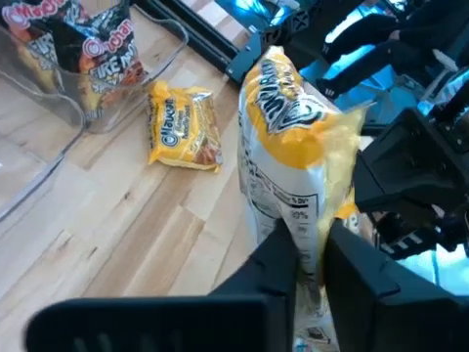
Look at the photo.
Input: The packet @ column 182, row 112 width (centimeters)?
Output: 9.4
